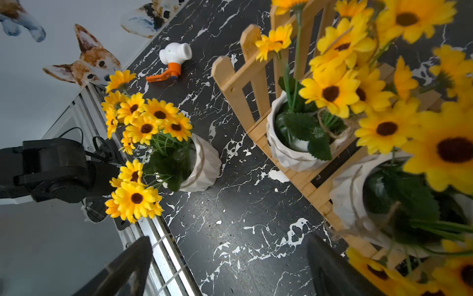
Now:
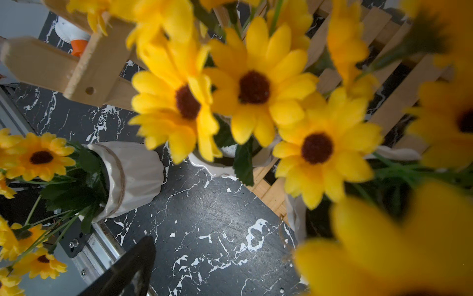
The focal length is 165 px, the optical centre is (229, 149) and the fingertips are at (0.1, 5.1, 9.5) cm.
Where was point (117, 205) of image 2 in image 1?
[194, 179]
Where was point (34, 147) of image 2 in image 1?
[173, 120]
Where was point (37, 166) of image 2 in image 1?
[174, 131]
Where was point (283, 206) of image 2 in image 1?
[326, 206]
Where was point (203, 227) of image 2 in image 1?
[248, 219]
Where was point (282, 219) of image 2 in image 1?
[325, 217]
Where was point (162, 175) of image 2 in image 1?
[219, 169]
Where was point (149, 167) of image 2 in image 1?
[215, 159]
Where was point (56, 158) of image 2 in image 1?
[182, 130]
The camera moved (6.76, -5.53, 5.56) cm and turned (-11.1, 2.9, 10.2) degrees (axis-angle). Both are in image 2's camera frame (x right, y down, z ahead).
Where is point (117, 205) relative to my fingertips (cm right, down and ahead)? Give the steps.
In image 1: (194, 179)
Lens distortion: small
Without the rotation = (194, 179) rotated by (11.1, -2.9, -10.2) degrees = (189, 153)
Disparity in x = 189 - 117 = 72 px
Pixels from centre = 189 - 229 = -40 px
Depth = (focal length * move right - pixels from centre * move ahead) / disparity = (165 * 6.76 - (-40) * 5.56) / 72 = (1115.4 - (-222.4)) / 72 = 1337.8 / 72 = 18.6 cm
Right of the camera ≈ -12.6 cm
Down from the camera ≈ 5.8 cm
From the fingertips = (right, down, depth) - fingertips = (-12.6, 5.8, 18.6) - (0.1, 5.1, 9.5) = (-12.7, 0.7, 9.1) cm
Between the fingers? no
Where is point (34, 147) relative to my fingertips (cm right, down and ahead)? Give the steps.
In image 1: (173, 120)
Lens distortion: small
Without the rotation = (173, 120) rotated by (11.1, -2.9, -10.2) degrees = (153, 97)
Disparity in x = 153 - 34 = 119 px
Pixels from centre = 153 - 229 = -76 px
Depth = (focal length * move right - pixels from centre * move ahead) / disparity = (165 * 6.76 - (-76) * 5.56) / 119 = (1115.4 - (-422.56)) / 119 = 1537.96 / 119 = 12.9 cm
Right of the camera = (x - centre x) * depth / focal length = (34 - 229) * 12.9 / 165 = -15.2 cm
Down from the camera = (y - centre y) * depth / focal length = (147 - 149) * 12.9 / 165 = -0.2 cm
From the fingertips = (right, down, depth) - fingertips = (-15.2, -0.2, 12.9) - (0.1, 5.1, 9.5) = (-15.3, -5.3, 3.4) cm
Between the fingers? no
